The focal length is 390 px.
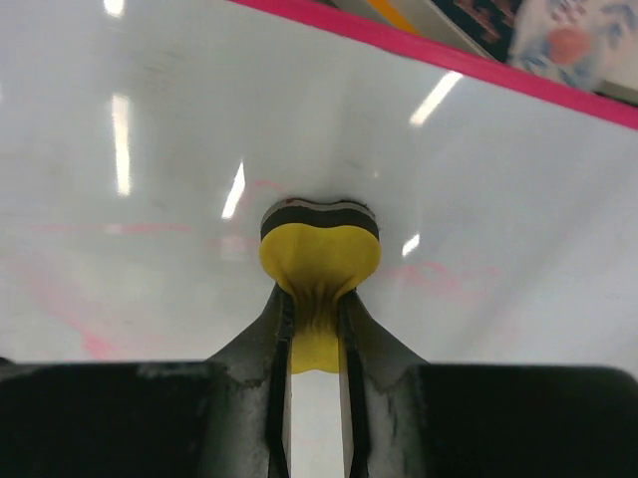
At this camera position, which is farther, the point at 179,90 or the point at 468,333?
the point at 468,333

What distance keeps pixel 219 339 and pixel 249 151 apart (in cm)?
8.2

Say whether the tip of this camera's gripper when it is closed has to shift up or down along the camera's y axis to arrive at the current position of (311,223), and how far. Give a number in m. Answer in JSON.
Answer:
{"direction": "up", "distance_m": 0.025}

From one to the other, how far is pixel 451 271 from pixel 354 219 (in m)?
0.05

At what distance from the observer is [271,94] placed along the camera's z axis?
0.362 ft

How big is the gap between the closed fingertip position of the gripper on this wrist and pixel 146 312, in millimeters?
67

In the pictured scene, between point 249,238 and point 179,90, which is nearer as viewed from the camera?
point 179,90

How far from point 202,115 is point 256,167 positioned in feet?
0.07

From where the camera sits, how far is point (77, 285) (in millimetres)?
141

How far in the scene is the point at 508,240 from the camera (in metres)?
0.14

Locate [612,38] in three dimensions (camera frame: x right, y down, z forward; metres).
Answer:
(0.119, -0.084, 0.159)

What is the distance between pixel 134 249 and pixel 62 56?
0.205 feet

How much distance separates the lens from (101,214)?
127 mm

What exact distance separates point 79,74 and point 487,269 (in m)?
0.15

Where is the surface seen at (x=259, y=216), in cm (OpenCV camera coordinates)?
(-2.1, -0.9, 13.3)

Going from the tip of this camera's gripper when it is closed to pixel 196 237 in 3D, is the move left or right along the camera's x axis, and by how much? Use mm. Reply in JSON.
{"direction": "left", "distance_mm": 42}

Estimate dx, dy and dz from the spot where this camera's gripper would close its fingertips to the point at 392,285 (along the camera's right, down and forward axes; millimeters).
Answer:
(29, -3, 3)

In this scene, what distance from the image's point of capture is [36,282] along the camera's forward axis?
14.1 cm

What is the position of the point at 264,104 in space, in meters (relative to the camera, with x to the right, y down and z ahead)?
(-0.017, -0.040, 0.112)

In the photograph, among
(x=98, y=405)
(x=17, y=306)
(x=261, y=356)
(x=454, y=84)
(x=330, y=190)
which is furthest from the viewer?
(x=17, y=306)

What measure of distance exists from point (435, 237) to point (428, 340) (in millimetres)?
51

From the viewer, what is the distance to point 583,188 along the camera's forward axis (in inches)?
4.94

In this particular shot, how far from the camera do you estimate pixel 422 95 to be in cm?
11.0

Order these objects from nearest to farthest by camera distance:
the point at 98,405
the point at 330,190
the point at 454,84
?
the point at 98,405 → the point at 454,84 → the point at 330,190

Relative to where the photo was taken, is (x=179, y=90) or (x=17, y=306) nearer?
(x=179, y=90)

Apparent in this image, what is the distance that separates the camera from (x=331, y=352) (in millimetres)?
130

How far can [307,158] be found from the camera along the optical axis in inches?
4.79
